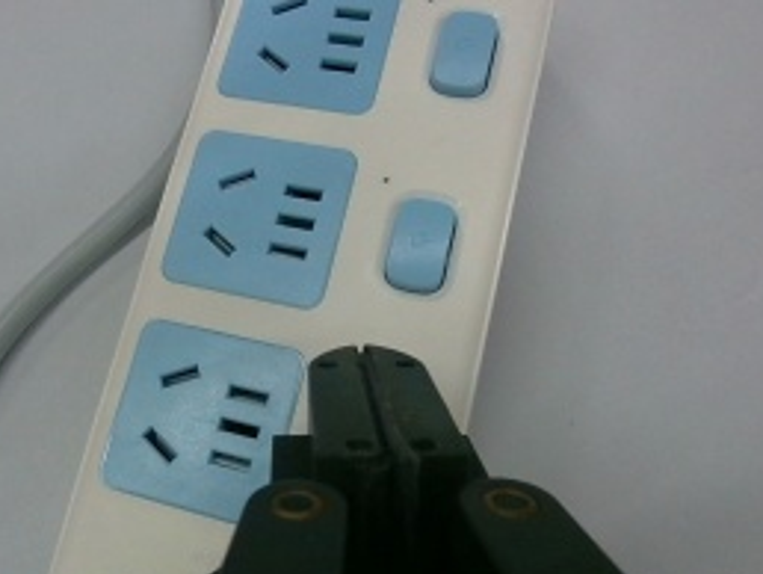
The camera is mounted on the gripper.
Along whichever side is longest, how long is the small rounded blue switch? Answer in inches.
0.7 inches.

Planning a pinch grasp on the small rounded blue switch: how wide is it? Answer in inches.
0.4 inches.

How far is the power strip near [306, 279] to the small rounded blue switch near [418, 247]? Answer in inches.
0.9 inches.

